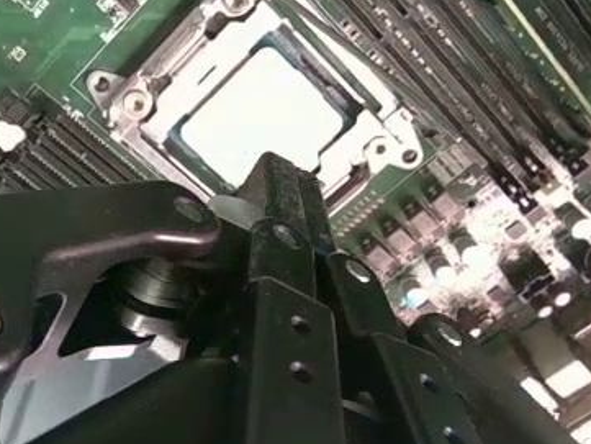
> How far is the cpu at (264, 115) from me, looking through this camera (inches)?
8.5
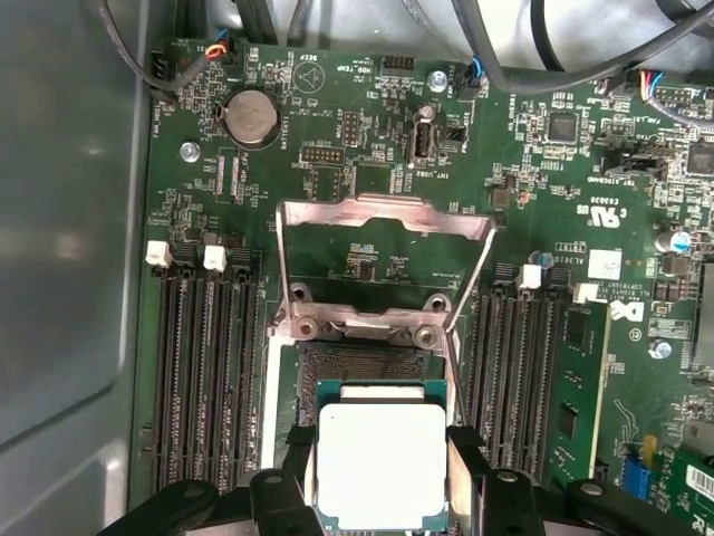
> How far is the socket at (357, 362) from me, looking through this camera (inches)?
6.8
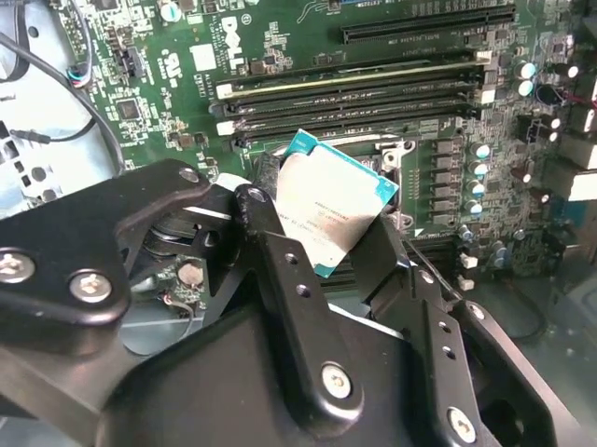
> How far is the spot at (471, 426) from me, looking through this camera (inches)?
2.7
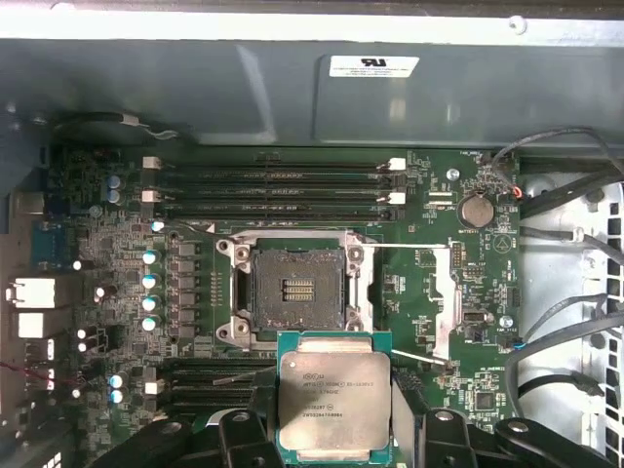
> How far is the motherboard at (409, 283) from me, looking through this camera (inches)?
9.8
